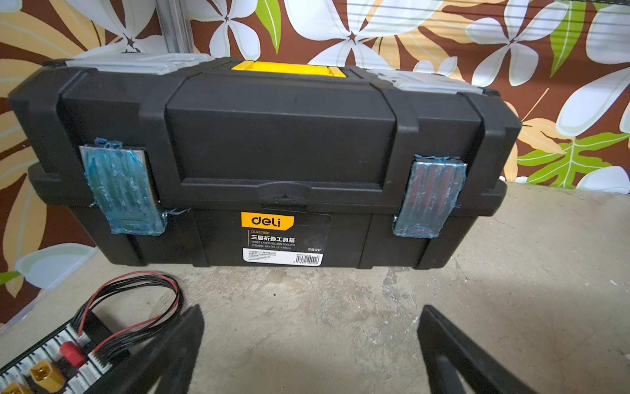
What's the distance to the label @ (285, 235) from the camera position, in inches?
8.6
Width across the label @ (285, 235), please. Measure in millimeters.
82
